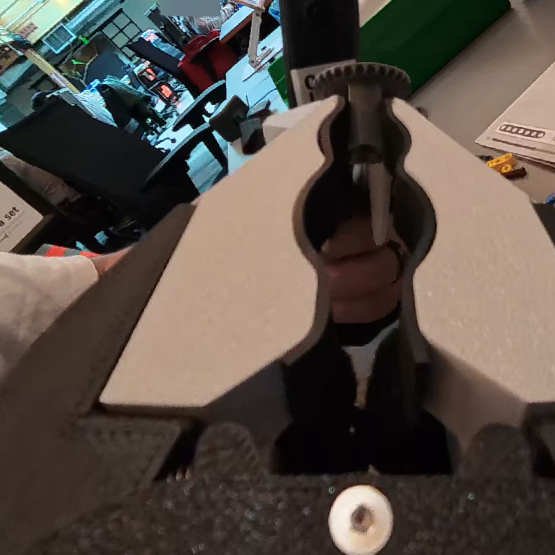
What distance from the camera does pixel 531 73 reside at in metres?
0.407

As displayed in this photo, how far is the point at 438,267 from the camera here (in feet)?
0.264

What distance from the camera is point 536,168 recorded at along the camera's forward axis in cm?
33.3

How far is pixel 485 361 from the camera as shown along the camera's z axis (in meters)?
0.069

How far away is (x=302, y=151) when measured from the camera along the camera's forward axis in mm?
107
